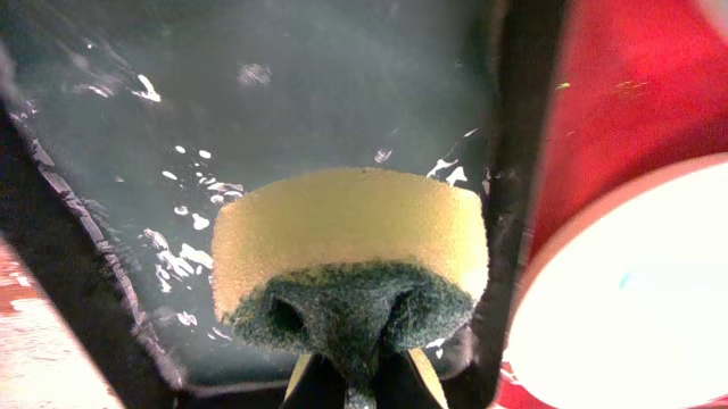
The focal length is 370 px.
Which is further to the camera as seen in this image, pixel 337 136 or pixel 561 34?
pixel 337 136

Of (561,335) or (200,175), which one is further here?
(561,335)

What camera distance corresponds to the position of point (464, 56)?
0.442ft

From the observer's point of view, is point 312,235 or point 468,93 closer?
point 312,235

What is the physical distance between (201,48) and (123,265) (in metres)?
0.112

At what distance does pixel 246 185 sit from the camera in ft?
0.518

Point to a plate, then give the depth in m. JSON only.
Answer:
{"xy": [637, 307], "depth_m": 0.213}

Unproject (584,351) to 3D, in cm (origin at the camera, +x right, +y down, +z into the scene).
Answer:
(13.9, 9.3, 23.3)

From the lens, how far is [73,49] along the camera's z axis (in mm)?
127

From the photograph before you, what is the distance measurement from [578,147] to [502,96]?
1.86 inches

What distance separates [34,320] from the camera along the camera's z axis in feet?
0.660

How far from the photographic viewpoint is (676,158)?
0.164m

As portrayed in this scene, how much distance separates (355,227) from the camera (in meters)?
0.064

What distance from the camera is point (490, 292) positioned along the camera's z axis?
178 millimetres

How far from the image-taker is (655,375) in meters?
0.246

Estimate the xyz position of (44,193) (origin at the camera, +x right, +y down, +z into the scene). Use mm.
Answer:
(-126, -5, 143)

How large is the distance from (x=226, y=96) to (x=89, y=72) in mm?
48

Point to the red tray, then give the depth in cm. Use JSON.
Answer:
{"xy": [615, 102], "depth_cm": 15.1}

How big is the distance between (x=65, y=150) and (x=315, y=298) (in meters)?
0.140
